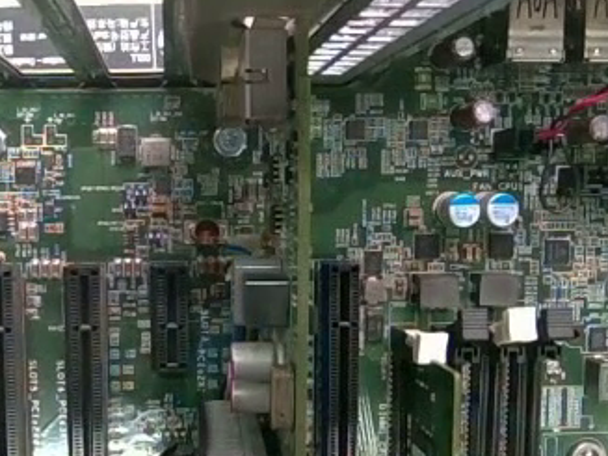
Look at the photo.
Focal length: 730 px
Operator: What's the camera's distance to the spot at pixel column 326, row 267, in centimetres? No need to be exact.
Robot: 18
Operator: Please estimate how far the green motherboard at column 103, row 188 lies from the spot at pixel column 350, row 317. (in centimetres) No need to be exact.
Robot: 7
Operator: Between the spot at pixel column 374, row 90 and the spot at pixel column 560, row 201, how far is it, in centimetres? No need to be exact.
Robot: 6
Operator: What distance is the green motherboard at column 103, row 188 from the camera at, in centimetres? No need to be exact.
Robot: 17
